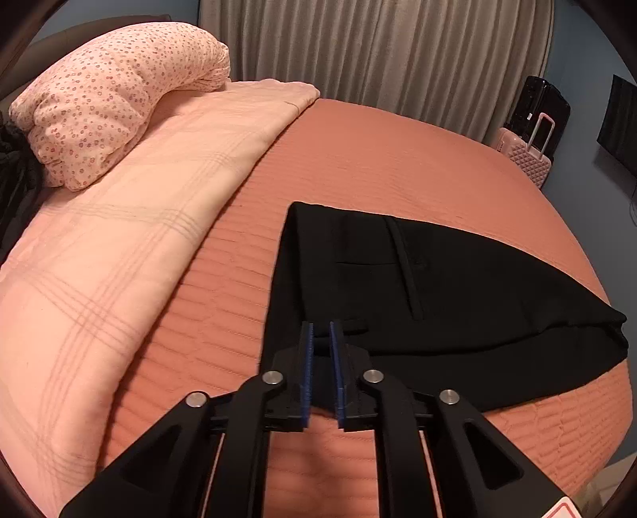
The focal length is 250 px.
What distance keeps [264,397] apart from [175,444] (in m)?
0.032

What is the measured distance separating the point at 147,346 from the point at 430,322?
10.60 inches

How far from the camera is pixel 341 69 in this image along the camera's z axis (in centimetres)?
117.5

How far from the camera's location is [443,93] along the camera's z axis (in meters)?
1.173

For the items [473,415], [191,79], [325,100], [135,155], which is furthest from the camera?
[325,100]

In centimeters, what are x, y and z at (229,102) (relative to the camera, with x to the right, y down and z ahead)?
(-26.3, -47.2, 55.8)

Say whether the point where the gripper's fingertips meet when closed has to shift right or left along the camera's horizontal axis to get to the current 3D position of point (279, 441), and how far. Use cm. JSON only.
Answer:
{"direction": "left", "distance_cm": 3.1}

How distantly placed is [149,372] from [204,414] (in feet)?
0.541

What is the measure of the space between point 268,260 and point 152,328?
0.144 m

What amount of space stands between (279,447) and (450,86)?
1.861m

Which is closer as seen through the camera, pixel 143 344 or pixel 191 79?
pixel 143 344

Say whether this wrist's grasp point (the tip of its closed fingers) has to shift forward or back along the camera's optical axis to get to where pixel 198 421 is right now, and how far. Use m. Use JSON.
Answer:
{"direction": "back", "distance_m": 0.077}

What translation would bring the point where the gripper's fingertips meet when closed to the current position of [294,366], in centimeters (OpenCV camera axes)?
(-0.9, 0.1, -4.7)

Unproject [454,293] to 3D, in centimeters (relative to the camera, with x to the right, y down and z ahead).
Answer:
(14.9, 2.9, 24.5)

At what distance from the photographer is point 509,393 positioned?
0.583 ft

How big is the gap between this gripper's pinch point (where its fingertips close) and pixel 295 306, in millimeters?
83

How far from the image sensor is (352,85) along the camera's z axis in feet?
4.097

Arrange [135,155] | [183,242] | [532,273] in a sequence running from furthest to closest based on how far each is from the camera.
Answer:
[135,155] → [532,273] → [183,242]

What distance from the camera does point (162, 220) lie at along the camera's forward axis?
0.231m

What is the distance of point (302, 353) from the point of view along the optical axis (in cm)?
9.1

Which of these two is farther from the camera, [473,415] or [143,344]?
[143,344]

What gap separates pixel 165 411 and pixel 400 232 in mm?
302

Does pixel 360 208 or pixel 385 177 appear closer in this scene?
pixel 360 208

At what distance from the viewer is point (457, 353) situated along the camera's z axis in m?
0.205

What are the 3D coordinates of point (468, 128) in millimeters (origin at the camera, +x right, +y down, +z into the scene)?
(1035, -972, 1296)

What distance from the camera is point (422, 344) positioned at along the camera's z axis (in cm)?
20.2

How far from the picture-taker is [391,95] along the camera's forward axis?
1233 millimetres
